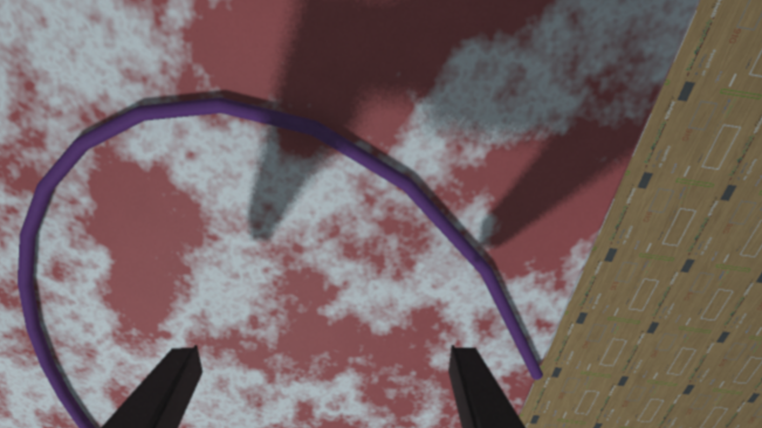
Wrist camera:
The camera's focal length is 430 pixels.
Find the gripper displacement, left-right and up-down in the camera view, that aligns it with pixel (414, 386). Write numbers in words.
=> right: three centimetres, down: five centimetres
Q: in the gripper's frame, how should the end effector translate to align with pixel (31, 16)? Write numbers in words.
=> left: eight centimetres, up: eight centimetres
Side of pixel (295, 280) with respect to the end effector: left or right?
=> left
How far back from the lens is pixel (295, 280)? Write numbers in words.
=> fourteen centimetres
